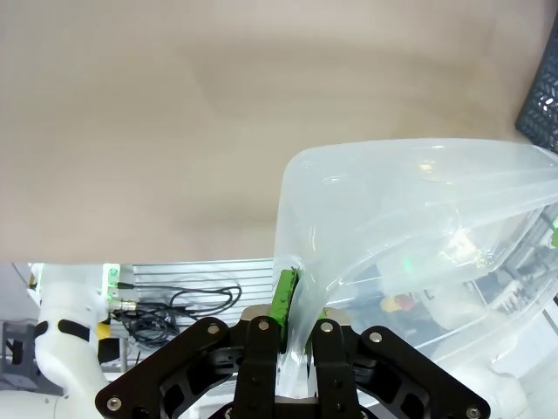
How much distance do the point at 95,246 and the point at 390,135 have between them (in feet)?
1.327

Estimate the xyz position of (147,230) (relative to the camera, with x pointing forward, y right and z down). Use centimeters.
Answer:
(37.2, -16.4, 2.1)

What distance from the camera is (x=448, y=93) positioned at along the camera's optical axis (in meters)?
0.348

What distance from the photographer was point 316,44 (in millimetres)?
274

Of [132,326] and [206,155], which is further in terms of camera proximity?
[132,326]

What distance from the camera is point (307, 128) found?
336 millimetres

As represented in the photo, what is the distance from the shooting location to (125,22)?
0.212 m

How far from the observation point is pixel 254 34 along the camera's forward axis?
254 millimetres

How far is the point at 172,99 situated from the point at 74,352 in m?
0.389

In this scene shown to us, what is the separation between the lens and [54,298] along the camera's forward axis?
1.381ft

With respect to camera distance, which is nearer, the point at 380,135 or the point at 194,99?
the point at 194,99

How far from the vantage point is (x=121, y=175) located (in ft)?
1.020

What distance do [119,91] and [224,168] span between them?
0.141m

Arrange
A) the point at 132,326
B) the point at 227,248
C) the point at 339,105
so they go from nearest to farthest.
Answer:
the point at 339,105 → the point at 227,248 → the point at 132,326

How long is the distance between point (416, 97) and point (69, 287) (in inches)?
23.49

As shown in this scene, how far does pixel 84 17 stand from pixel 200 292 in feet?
2.034

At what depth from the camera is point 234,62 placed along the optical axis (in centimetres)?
26.7

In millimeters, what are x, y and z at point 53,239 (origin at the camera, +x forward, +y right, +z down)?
(337, -292, 33)

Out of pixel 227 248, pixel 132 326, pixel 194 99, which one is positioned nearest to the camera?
pixel 194 99

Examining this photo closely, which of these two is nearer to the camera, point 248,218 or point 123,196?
point 123,196

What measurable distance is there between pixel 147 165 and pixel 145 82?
9.1 centimetres

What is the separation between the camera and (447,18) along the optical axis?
0.275 meters

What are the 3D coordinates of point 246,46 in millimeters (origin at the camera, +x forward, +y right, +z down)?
(260, -30, -152)
